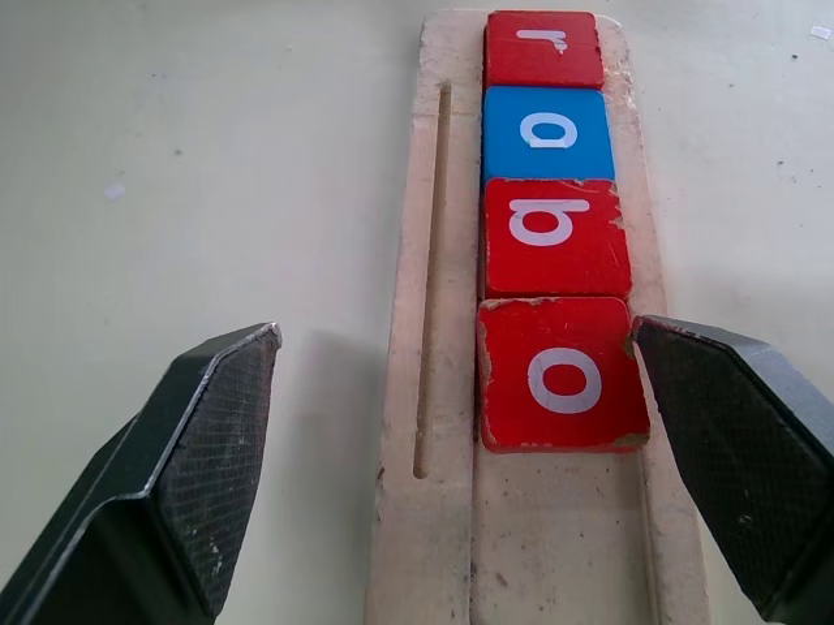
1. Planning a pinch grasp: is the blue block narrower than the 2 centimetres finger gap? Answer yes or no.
No
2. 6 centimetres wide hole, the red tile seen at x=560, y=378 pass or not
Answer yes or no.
Yes
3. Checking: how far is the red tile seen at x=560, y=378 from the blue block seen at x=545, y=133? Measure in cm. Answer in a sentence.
The vector from the red tile seen at x=560, y=378 to the blue block seen at x=545, y=133 has a length of 6.4 centimetres.
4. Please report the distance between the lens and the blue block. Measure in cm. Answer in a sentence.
From the lens, the blue block is about 12.7 centimetres away.
